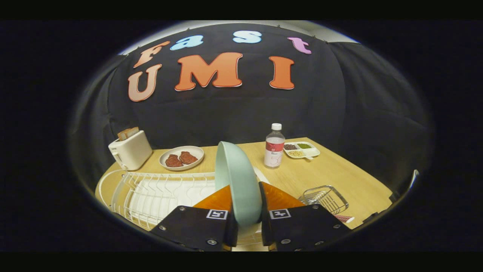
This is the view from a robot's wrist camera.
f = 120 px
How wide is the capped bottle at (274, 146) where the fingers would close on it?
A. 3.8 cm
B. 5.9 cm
B
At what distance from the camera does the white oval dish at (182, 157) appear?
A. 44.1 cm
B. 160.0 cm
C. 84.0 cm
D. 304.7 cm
A
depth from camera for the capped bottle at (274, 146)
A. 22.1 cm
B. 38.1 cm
B
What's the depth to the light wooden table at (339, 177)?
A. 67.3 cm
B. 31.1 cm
B
